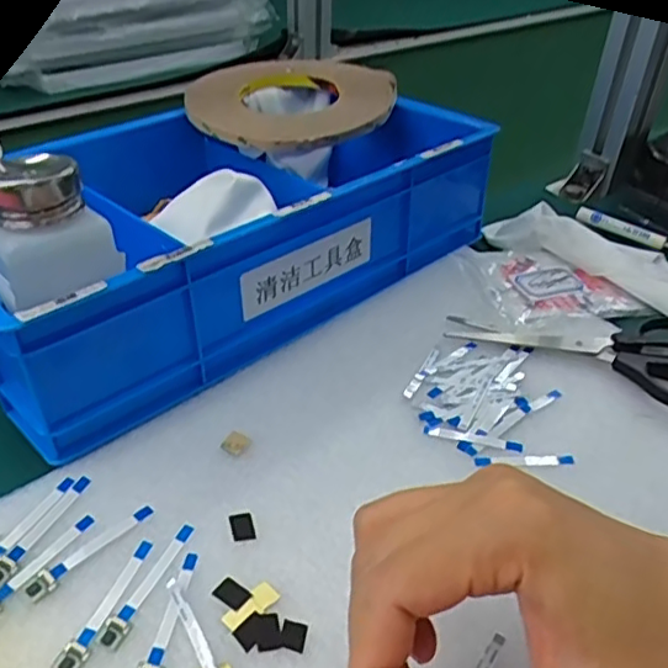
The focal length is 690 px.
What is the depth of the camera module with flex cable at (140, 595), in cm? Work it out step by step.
Edge pixels: (186, 523), (105, 647)
True span: about 6.2 cm
Span in the image = sqrt((186 - 105)^2 + (647 - 523)^2) = 148 px
Depth = focal length * true span / span in the image = 690 * 6.2 / 148 = 28.9 cm
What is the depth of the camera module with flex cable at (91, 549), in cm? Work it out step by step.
Edge pixels: (27, 595), (148, 505)
True span: about 6.5 cm
Span in the image = sqrt((148 - 27)^2 + (595 - 505)^2) = 151 px
Depth = focal length * true span / span in the image = 690 * 6.5 / 151 = 29.7 cm
